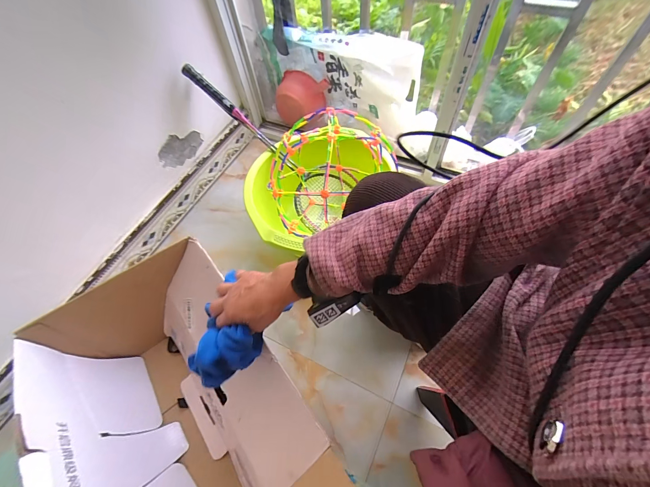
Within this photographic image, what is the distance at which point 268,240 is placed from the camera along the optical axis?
2.168 ft

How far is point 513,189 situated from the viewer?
0.230 m

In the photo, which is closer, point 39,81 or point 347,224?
point 347,224

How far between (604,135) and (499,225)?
8.7 cm

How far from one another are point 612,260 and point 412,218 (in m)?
0.144

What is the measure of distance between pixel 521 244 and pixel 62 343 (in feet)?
2.448

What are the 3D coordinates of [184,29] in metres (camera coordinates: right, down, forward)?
(-0.421, -0.641, 0.872)

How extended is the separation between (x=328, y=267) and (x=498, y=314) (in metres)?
0.210

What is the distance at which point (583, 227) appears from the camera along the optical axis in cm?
20.3

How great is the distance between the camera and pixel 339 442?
1.990ft

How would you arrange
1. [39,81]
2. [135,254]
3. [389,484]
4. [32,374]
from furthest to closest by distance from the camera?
[135,254] → [39,81] → [389,484] → [32,374]

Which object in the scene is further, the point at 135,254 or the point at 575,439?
the point at 135,254

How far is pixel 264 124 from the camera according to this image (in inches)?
44.18

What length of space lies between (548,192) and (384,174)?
0.236 metres

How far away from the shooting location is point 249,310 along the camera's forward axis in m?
0.377

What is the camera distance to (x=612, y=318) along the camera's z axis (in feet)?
0.579

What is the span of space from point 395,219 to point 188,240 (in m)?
0.448

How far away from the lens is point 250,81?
1.032 metres

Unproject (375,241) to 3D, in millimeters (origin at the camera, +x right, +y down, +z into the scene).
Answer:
(54, -2, 307)

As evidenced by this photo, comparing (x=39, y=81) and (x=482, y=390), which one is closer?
(x=482, y=390)

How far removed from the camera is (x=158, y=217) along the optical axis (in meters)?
0.861

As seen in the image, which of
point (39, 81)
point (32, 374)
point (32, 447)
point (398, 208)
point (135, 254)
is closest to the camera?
point (398, 208)

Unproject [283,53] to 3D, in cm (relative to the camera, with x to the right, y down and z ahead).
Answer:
(-13.9, -63.7, 97.4)
